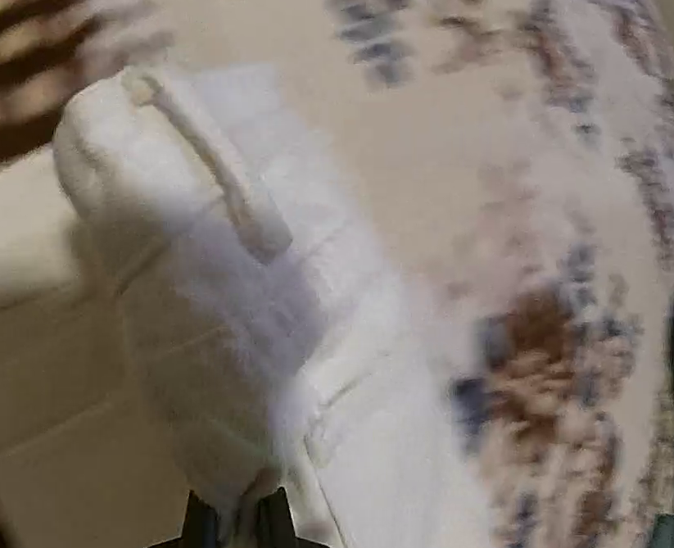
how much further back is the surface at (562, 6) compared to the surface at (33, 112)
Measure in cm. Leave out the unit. 36.6
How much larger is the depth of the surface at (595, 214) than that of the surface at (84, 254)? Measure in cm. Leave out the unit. 29.6
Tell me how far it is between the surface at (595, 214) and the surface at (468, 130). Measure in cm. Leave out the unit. 22.3
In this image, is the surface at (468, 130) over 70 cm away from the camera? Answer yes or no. No.
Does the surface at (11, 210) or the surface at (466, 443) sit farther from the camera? surface at (466, 443)
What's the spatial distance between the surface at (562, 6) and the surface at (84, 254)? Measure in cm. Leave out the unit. 63.9
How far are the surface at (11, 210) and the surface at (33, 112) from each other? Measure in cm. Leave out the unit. 4.4
